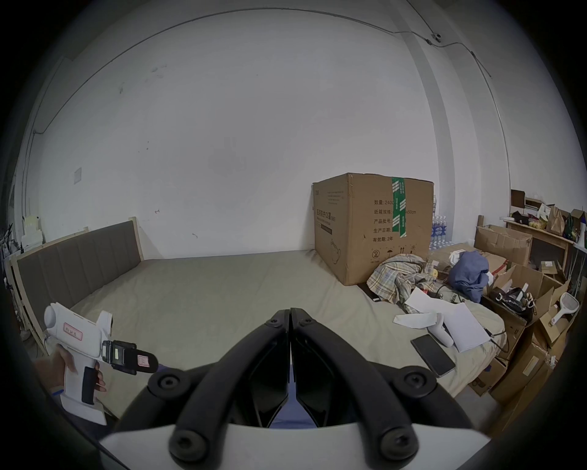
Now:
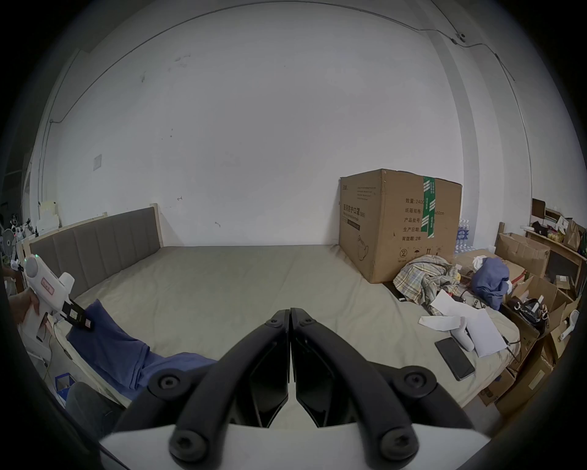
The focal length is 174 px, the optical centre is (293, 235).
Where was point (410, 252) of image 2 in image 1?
[383, 252]
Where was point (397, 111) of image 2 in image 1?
[369, 115]
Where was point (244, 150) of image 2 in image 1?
[218, 161]
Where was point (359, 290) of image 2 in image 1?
[333, 293]
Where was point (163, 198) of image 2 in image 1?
[141, 210]
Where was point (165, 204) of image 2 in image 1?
[144, 217]
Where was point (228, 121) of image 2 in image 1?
[202, 132]
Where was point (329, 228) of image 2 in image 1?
[304, 234]
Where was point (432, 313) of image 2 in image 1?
[407, 311]
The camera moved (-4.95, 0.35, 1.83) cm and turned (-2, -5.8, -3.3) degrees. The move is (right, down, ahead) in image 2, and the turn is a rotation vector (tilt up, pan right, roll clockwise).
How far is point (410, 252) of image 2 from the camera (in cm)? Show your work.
Same point in image 1: (383, 252)
Lens distortion: too large to triangulate
Depth ≈ 67.4 cm
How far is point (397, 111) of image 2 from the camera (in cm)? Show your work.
Same point in image 1: (369, 115)
Lens distortion: too large to triangulate
Depth ≈ 100.5 cm
